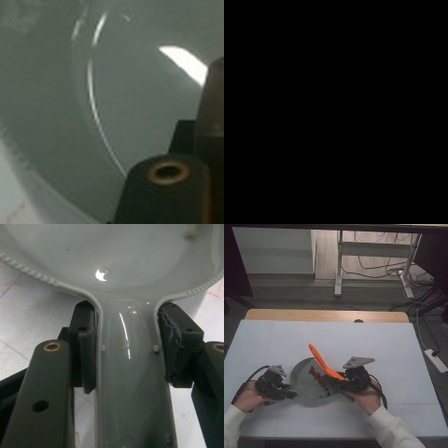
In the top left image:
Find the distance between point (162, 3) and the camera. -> 21.6 cm.
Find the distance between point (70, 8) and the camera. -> 21.6 cm.
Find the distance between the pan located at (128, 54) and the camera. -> 20.9 cm.
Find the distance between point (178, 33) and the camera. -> 20.7 cm.
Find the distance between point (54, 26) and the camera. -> 20.9 cm.
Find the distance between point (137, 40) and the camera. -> 21.1 cm.
